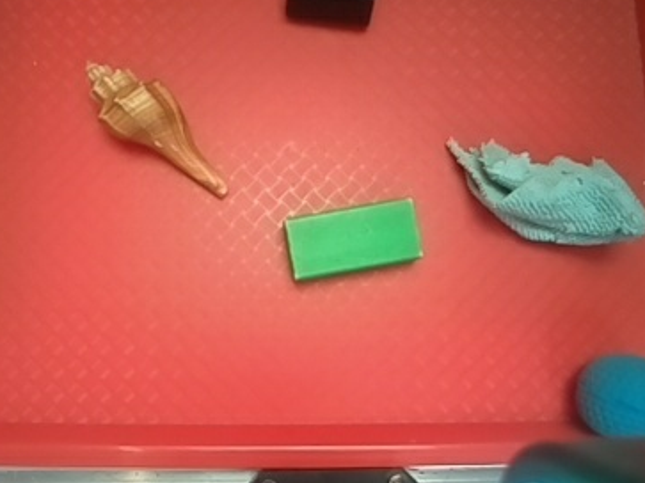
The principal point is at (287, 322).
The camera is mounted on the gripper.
(1) How is the bright blue knitted ball positioned relative to the camera? Give its x, y, z in cm, where the axes are x forward, y right, z down.
Solution: (25.4, 14.9, 3.1)
(2) where is the tan spiral seashell relative to the camera? answer as x, y, z in cm, using x forward, y right, z down.
Solution: (27.4, -6.4, -9.3)
